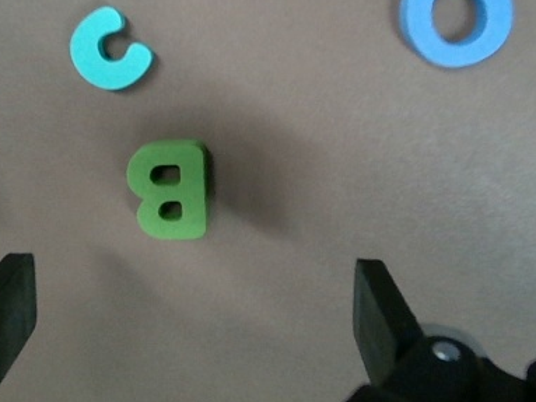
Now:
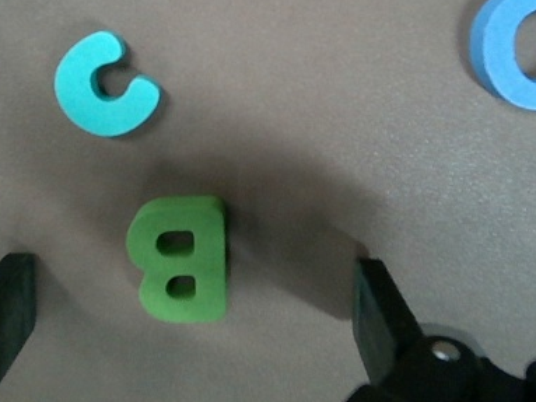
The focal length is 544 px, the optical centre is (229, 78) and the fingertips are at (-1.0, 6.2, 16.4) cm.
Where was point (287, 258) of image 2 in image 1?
[255, 187]
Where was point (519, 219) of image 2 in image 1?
[445, 158]
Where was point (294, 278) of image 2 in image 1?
[261, 204]
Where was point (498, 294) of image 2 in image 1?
[430, 221]
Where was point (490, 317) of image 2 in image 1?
[424, 240]
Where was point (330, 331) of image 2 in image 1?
[291, 250]
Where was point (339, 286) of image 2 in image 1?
[298, 214]
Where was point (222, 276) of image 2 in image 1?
[203, 202]
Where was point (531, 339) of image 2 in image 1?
[458, 258]
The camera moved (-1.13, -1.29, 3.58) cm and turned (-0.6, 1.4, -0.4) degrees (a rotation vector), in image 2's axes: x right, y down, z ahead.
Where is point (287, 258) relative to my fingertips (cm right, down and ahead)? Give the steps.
Match in image 1: (255, 187)
Lens distortion: small
Without the rotation = (255, 187) rotated by (0.6, -1.4, 0.4) degrees = (241, 181)
Shift in y = 181 - 258 = -77 px
Pixels from centre = 181 - 78 = 103 px
Depth = (focal length * move down - pixels from centre * move ahead) / shift = (544 * (-1.29) - 103 * 3.58) / (-77) = (-701.76 - 368.74) / (-77) = -1070.5 / (-77) = 13.9 cm
Right of the camera = (x - centre x) * depth / focal length = (287 - 229) * 13.9 / 544 = 1.5 cm
Down from the camera = (y - centre y) * depth / focal length = (258 - 78) * 13.9 / 544 = 4.6 cm
Offset = (right, down, depth) - fingertips = (1.5, 4.6, 13.9) - (-1.0, 6.2, 16.4) = (2.5, -1.6, -2.5) cm
If I closed now, would that point be between the fingertips? maybe
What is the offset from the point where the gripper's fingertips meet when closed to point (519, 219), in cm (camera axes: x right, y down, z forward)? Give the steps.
Match in image 1: (445, 158)
Lens distortion: small
Without the rotation = (445, 158) rotated by (0.6, -1.4, 0.4) degrees = (429, 153)
Shift in x = 429 - 519 = -90 px
Pixels from centre = 429 - 229 = 200 px
Depth = (focal length * move right - pixels from centre * move ahead) / shift = (544 * (-1.13) - 200 * 3.58) / (-90) = (-614.72 - 716) / (-90) = -1330.72 / (-90) = 14.8 cm
Right of the camera = (x - centre x) * depth / focal length = (519 - 229) * 14.8 / 544 = 7.9 cm
Down from the camera = (y - centre y) * depth / focal length = (219 - 78) * 14.8 / 544 = 3.8 cm
Offset = (right, down, depth) - fingertips = (7.9, 3.8, 14.8) - (-1.0, 6.2, 16.4) = (8.9, -2.4, -1.6) cm
If I closed now, would that point be between the fingertips? no
